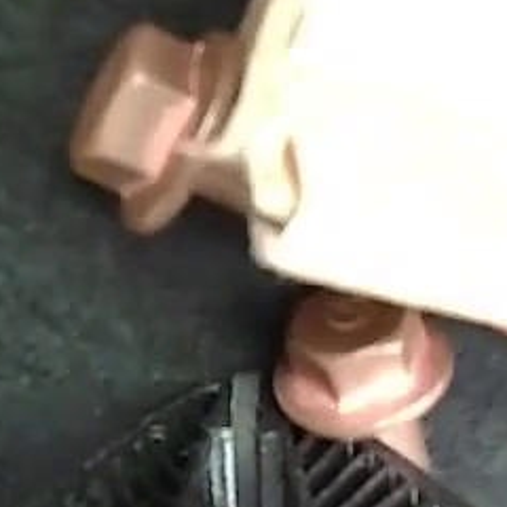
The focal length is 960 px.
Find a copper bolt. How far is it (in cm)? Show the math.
Position in the image: (364, 370)
Edge pixels: (285, 353), (439, 396)
Span in pixels = √((439 - 285)² + (396 - 353)²) = 160 px
Physical span ≈ 1.9 cm
Distance = focal length × physical span / span in pixels = 960 × 1.9 / 160 = 11.4 cm
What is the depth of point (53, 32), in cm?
10.8
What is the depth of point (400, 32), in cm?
10.9
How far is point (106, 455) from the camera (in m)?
0.11
